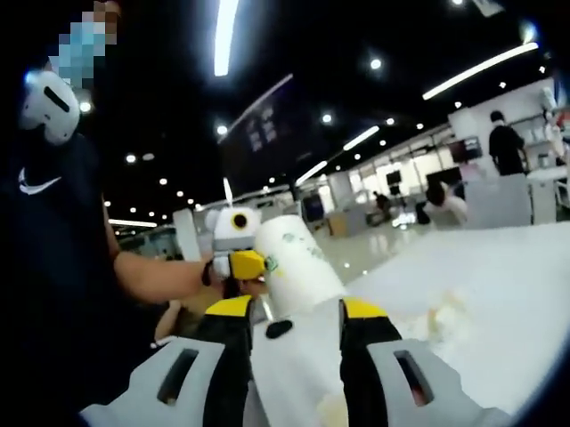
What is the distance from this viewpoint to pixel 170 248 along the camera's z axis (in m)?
5.485

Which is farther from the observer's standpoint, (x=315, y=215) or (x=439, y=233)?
(x=315, y=215)

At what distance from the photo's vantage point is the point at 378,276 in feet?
2.395

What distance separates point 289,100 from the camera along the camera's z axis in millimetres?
593

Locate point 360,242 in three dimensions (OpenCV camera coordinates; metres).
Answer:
(1.692, 0.665, 4.616)

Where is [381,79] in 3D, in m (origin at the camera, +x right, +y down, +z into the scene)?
(1.412, -2.216, 2.215)

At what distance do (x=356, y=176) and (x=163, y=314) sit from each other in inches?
236.82

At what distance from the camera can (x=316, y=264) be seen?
14.4 cm

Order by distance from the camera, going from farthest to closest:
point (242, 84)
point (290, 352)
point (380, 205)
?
point (380, 205) → point (242, 84) → point (290, 352)

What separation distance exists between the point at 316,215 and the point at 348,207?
46.14 inches

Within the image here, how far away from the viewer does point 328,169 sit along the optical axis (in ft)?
19.744

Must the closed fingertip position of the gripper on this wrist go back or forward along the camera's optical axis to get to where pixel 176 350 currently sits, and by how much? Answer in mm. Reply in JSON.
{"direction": "back", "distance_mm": 80}

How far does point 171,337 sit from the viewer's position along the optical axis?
0.644 metres

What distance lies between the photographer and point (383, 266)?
0.806 metres

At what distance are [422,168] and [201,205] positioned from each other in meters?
7.233

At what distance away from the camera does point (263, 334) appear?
1.736 feet

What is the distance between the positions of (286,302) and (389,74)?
3378 mm

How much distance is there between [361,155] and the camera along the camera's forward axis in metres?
5.576

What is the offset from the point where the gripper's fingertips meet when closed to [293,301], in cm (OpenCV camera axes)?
(-1.2, 0.8, 0.4)

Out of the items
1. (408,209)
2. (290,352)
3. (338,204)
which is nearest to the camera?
(290,352)

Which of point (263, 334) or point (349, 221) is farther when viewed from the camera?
point (349, 221)

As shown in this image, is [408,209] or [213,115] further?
[408,209]

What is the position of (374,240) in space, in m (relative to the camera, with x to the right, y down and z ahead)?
(1.964, 0.592, 4.316)

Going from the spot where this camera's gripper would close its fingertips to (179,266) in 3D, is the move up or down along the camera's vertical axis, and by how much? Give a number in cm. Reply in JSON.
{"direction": "down", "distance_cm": 3.9}

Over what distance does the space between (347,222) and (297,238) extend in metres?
5.402

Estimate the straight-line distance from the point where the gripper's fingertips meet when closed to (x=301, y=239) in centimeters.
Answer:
4.8

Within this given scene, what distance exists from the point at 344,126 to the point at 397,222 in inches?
119.26
